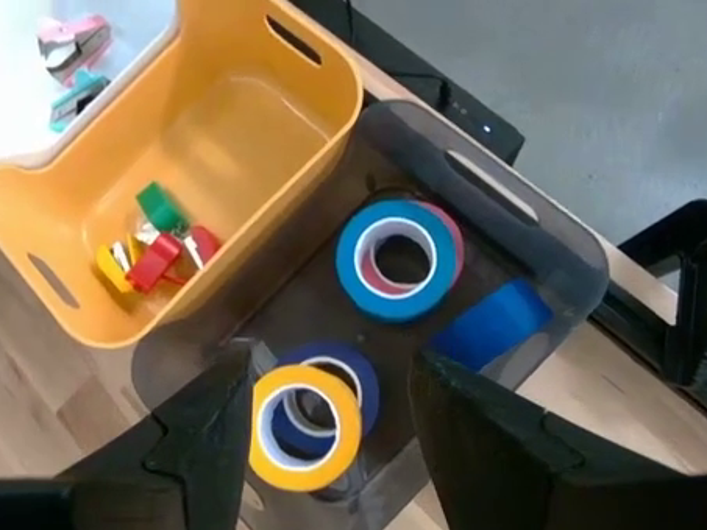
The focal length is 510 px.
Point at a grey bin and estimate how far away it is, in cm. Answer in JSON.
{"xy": [562, 256], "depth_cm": 24.1}
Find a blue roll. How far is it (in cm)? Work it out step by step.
Position in the image: (492, 318)
Edges: (474, 305), (509, 353)
Span in pixels = sqrt((509 - 474)**2 + (353 - 305)**2) = 59 px
Actual span ~ 2.7 cm
Distance = focal length * actual span / span in pixels = 510 * 2.7 / 59 = 23.3 cm
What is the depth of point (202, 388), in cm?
8.4
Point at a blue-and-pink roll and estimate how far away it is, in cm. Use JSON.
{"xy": [397, 261], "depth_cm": 29.8}
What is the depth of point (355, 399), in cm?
25.3
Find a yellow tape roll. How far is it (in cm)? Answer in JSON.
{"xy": [305, 424], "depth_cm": 27.6}
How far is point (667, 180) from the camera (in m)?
1.115
